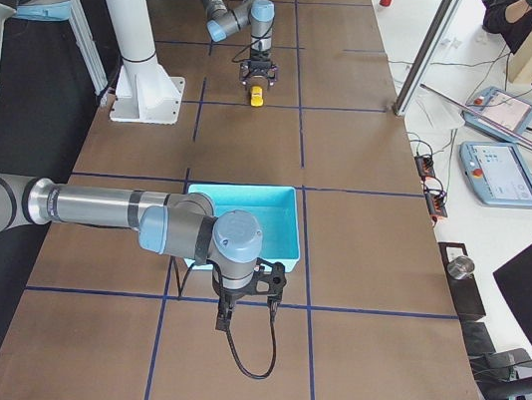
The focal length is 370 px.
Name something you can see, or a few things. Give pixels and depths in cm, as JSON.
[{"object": "silver metal cup", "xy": [458, 267], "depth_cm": 108.0}, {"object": "silver metal rod", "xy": [489, 120], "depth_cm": 149.7}, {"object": "black monitor corner", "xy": [527, 279], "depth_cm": 89.8}]
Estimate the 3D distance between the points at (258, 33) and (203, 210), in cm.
87.0
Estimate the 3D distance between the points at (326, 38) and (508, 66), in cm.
86.6
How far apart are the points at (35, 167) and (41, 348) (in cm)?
57.2
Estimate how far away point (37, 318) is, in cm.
99.1
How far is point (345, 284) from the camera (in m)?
1.044
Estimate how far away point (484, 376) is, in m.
0.988
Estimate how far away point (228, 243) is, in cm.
53.8
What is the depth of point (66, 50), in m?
1.344
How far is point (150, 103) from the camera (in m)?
1.431
